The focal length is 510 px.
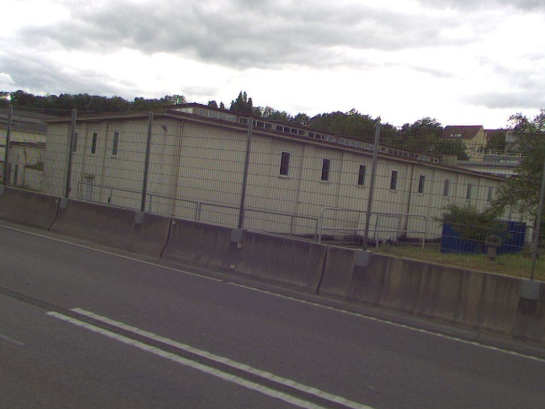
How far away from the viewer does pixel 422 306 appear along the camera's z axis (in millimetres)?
8058

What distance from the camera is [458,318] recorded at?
778cm

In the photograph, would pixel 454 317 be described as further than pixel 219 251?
No

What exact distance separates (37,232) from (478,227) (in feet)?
75.6

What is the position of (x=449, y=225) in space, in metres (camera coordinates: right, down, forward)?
(11.05, 1.28, 32.32)

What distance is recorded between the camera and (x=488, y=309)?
7677mm

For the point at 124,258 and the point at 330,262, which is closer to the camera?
the point at 330,262

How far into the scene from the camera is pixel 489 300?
7695mm

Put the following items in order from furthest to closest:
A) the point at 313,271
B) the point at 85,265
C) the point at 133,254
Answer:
the point at 133,254 > the point at 313,271 > the point at 85,265

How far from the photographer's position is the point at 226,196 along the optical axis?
29045 mm

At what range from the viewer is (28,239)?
1072 centimetres

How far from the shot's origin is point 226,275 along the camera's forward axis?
31.3 ft

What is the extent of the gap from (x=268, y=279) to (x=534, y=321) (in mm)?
4255

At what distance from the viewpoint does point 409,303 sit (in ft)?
26.7

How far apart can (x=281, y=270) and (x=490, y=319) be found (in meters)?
3.50

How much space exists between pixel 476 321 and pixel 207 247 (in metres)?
5.03

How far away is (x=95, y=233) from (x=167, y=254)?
86.9 inches

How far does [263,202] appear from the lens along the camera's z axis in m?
30.8

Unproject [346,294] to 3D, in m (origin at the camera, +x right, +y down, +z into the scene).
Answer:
(1.23, 1.45, 8.61)

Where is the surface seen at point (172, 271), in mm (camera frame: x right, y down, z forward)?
(-1798, 1165, 9148)

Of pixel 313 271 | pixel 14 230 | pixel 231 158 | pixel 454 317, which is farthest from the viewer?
pixel 231 158

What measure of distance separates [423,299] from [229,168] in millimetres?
21727

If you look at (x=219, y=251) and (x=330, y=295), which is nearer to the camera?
(x=330, y=295)
